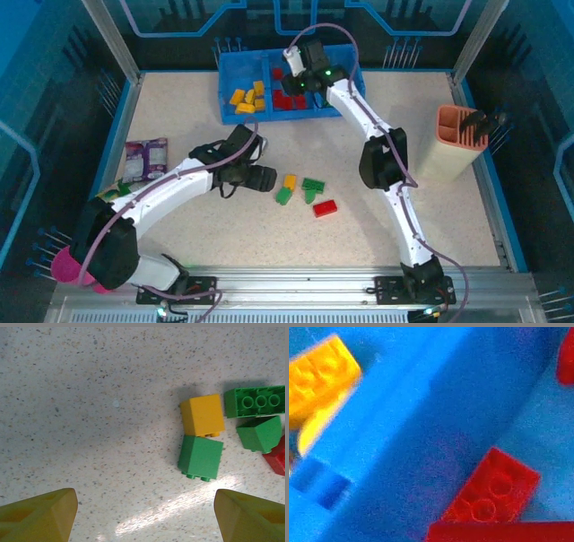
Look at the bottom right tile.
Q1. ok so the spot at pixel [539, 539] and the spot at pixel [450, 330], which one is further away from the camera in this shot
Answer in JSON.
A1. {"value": "spot at pixel [450, 330]"}

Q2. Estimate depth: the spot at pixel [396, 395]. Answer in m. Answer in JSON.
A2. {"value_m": 0.142}

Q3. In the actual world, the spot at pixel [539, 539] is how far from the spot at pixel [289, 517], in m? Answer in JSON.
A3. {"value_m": 0.085}

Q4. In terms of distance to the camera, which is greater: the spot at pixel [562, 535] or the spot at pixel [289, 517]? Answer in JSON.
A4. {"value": "spot at pixel [289, 517]"}

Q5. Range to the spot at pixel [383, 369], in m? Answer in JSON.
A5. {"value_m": 0.148}

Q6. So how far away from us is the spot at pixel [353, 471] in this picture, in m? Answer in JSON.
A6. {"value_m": 0.133}

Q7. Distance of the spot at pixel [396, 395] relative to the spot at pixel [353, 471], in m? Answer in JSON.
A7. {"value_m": 0.029}

